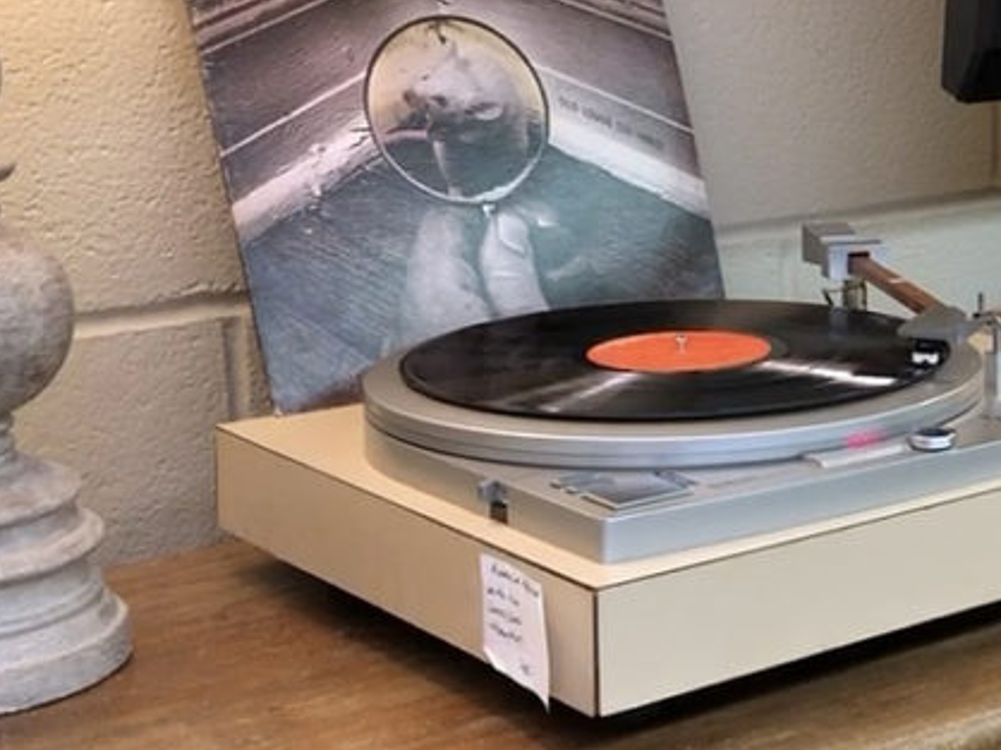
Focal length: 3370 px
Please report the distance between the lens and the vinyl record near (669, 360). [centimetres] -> 183.7 cm
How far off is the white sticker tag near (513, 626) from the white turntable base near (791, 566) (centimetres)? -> 13.6 cm
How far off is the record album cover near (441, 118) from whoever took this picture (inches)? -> 80.9 in
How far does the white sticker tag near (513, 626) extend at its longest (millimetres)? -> 76 mm
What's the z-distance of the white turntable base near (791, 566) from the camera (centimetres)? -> 164.6 cm
